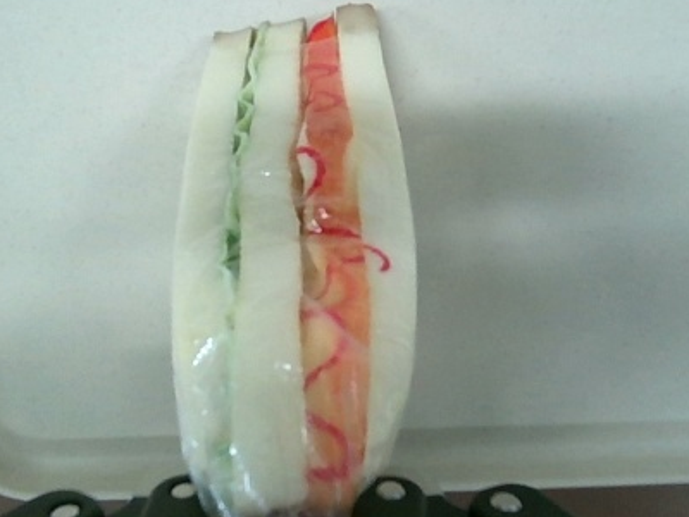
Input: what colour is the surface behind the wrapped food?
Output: it's a white or pale grey colour.
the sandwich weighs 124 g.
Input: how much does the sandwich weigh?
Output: it weighs 124 g.
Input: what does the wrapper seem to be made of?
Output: clear plastic film
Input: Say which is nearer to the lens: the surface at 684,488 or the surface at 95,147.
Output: The surface at 95,147
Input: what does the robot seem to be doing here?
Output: picking up or placing a sandwich
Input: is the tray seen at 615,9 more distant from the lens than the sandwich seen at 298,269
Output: Yes
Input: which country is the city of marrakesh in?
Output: morocco
